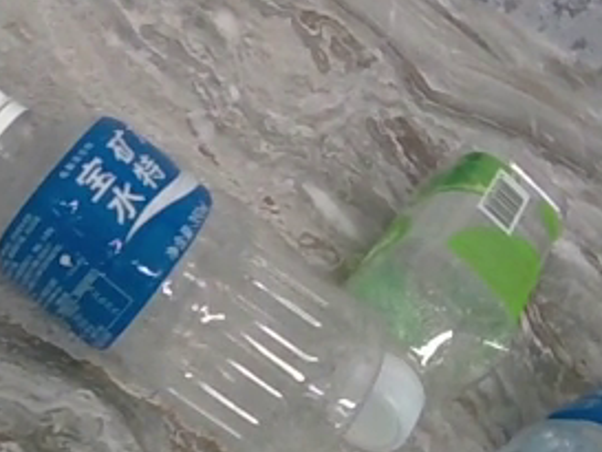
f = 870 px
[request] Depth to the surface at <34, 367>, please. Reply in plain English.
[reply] From the lens, the surface at <34, 367> is about 10.9 inches away.
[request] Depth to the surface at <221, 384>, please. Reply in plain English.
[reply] From the lens, the surface at <221, 384> is about 10.5 inches away.
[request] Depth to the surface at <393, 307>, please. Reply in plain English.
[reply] From the lens, the surface at <393, 307> is about 12.6 inches away.
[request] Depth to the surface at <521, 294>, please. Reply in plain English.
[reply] From the lens, the surface at <521, 294> is about 13.8 inches away.
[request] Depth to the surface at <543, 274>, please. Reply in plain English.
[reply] From the lens, the surface at <543, 274> is about 18.3 inches away.
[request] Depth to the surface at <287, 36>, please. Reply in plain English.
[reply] From the lens, the surface at <287, 36> is about 17.9 inches away.
